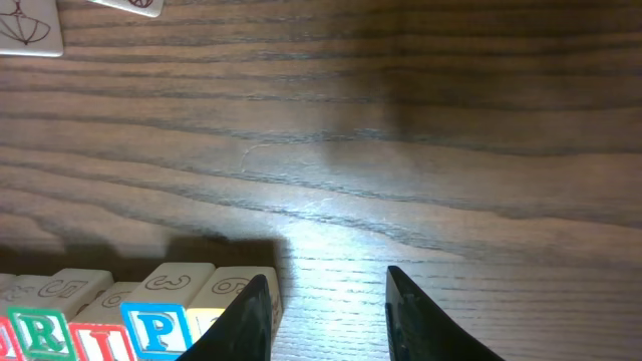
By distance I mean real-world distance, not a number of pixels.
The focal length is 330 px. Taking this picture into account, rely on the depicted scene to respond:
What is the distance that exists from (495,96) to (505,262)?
0.228ft

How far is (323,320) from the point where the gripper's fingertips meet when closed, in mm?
73

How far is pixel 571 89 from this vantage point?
11.3cm

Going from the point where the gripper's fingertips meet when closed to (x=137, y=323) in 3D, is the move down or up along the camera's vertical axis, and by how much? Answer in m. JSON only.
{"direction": "down", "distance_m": 0.026}

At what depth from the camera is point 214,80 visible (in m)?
0.131

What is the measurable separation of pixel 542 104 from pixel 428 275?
81 mm

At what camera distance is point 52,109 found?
0.145 m

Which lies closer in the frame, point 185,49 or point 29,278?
point 185,49

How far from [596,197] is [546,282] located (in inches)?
1.59

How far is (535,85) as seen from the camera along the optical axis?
0.115 metres

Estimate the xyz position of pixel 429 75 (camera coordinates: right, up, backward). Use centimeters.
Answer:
(4.1, 3.8, -11.9)

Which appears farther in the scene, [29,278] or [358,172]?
[29,278]

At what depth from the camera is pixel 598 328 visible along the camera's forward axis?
0.457ft

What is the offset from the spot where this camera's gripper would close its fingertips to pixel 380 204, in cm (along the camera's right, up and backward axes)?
(2.7, 2.4, -4.2)

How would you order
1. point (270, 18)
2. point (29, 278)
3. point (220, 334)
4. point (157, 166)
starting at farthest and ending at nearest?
point (29, 278), point (157, 166), point (270, 18), point (220, 334)

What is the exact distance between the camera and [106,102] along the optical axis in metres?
0.140

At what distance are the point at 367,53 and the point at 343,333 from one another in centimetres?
12.9

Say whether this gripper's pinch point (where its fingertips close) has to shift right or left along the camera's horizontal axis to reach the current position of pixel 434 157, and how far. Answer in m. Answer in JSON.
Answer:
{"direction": "right", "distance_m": 0.046}

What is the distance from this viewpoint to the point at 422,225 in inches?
5.38

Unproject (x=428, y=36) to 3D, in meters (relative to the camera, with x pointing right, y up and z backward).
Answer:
(0.039, 0.051, -0.115)

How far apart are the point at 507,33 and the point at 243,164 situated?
0.363ft

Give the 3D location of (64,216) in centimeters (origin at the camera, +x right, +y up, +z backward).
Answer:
(-12.8, -1.9, -16.3)

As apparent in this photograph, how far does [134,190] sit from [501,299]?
0.569 feet

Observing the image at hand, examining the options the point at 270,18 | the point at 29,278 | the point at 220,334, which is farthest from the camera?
the point at 29,278

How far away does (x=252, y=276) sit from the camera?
14.8 cm

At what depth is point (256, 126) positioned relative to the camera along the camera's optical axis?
0.440 feet
